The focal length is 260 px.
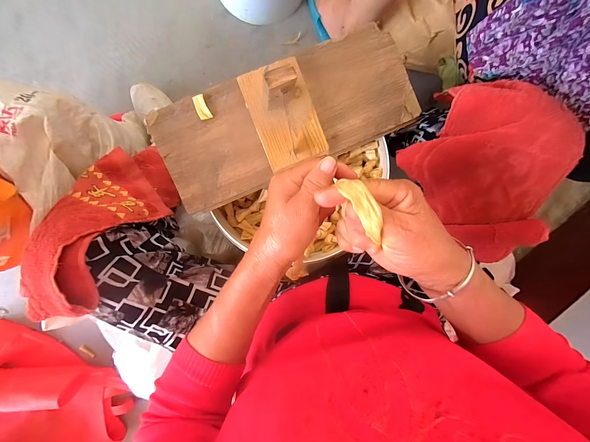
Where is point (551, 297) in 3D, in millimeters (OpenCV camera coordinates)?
(609, 182, 620)

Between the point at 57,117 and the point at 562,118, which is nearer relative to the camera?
the point at 562,118

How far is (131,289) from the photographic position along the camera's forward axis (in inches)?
13.95

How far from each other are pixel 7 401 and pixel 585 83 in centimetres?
119.0

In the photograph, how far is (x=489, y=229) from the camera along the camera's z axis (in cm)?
32.5

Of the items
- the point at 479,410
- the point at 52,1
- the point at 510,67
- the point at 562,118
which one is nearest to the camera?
the point at 479,410

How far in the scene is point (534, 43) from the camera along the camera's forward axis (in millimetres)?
336

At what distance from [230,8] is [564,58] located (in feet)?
2.366

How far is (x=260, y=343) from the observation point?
1.175 ft

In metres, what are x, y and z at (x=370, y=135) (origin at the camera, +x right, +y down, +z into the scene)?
(0.116, -0.133, 0.403)

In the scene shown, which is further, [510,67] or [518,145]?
[510,67]

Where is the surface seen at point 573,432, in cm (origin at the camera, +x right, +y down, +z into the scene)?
(17.1, 13.0, 16.0)

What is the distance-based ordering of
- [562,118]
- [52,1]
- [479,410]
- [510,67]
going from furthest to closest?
[52,1] → [510,67] → [562,118] → [479,410]

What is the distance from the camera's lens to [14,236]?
360 millimetres

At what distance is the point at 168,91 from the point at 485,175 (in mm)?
734

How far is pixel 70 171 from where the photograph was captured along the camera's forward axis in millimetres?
416

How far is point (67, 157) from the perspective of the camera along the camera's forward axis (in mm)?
409

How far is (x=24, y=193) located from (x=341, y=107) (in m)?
0.487

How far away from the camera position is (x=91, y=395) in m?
0.685

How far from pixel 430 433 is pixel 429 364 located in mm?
61

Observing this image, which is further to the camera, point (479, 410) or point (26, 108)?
point (26, 108)

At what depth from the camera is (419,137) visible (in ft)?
1.530

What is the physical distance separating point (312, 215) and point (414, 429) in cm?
17.1
